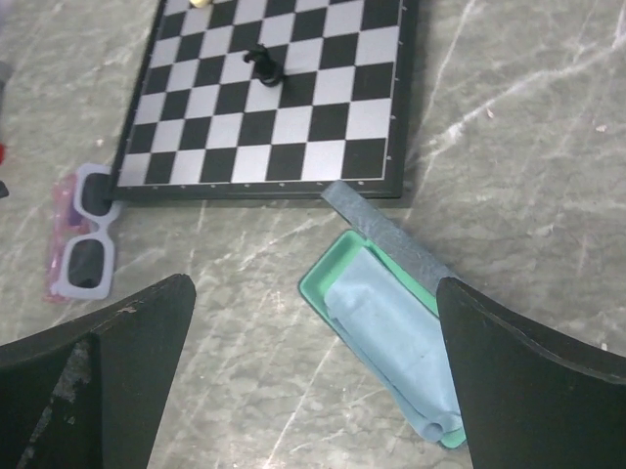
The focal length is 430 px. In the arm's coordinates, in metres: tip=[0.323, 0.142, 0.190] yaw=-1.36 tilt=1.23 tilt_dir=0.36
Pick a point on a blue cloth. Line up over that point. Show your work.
Blue cloth: at (385, 324)
Where the gripper would land: (416, 332)
Gap right in the image ≈ -0.022 m
Gap up in the image ≈ 0.007 m
Image right, in the arm's axes = (cos(yaw), sin(yaw)) = (cos(-1.36), sin(-1.36)) = (0.209, -0.978)
Image up, in the arm's axes = (-sin(yaw), cos(yaw)) = (0.978, 0.209)
Move = gap right * image right + gap up * image up = -0.022 * (0.209, -0.978) + 0.007 * (0.978, 0.209) = (0.002, 0.023) m
Goal = tip + move = (0.323, 0.142) + (0.002, 0.023) = (0.325, 0.165) m
Length of the move = sqrt(0.002^2 + 0.023^2) = 0.023 m
Lined up already (within 0.02 m)? 0.023 >= 0.02, so no
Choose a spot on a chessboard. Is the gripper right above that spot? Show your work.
Chessboard: at (230, 137)
Where the gripper would land: (416, 332)
Gap right in the image ≈ -0.160 m
Gap up in the image ≈ 0.185 m
Image right, in the arm's axes = (cos(yaw), sin(yaw)) = (cos(-1.36), sin(-1.36)) = (0.209, -0.978)
Image up, in the arm's axes = (-sin(yaw), cos(yaw)) = (0.978, 0.209)
Move = gap right * image right + gap up * image up = -0.160 * (0.209, -0.978) + 0.185 * (0.978, 0.209) = (0.147, 0.195) m
Goal = tip + move = (0.323, 0.142) + (0.147, 0.195) = (0.470, 0.337) m
Length of the move = sqrt(0.147^2 + 0.195^2) = 0.244 m
Lined up (within 0.02 m)? 0.244 >= 0.02, so no
